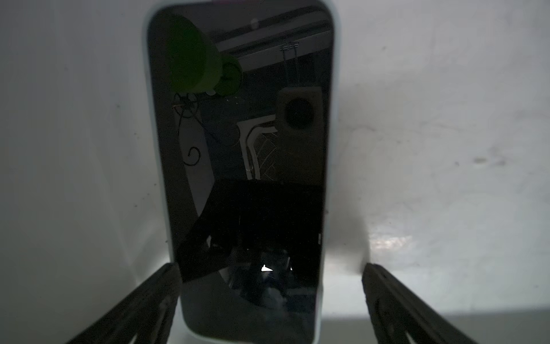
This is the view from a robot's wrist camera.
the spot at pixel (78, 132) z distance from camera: 9 centimetres
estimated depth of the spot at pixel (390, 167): 8 centimetres
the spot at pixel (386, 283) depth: 7 centimetres
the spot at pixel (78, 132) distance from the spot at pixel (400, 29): 14 centimetres
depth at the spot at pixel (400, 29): 7 centimetres
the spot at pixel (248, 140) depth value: 9 centimetres
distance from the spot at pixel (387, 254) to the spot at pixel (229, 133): 9 centimetres
